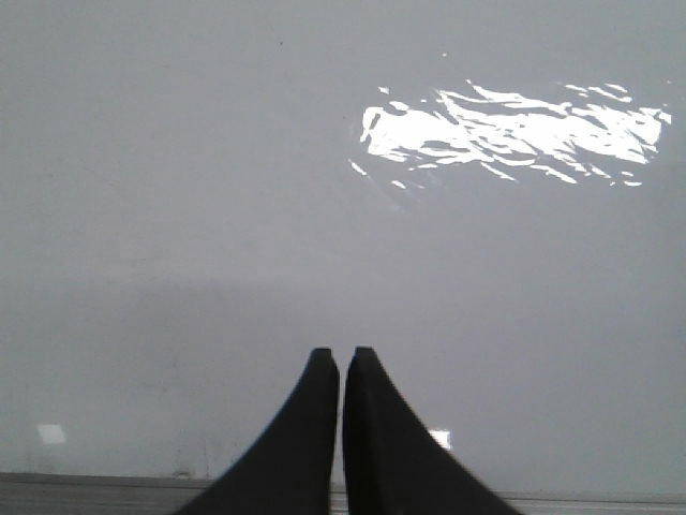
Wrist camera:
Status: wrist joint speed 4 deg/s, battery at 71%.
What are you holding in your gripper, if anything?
Nothing that can be seen
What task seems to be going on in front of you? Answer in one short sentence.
No clear task can be made out, as only a blank, glossy pale surface is in view.
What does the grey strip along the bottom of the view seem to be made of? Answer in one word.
Metal
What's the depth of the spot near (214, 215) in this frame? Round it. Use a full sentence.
The spot near (214, 215) has a depth from the camera of 0.19 m.
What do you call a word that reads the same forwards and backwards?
A palindrome
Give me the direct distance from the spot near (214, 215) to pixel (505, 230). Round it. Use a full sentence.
Measured point to point, the spot near (214, 215) and pixel (505, 230) are 0.11 m apart.
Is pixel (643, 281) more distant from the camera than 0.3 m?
no
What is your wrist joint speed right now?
4 degrees per second
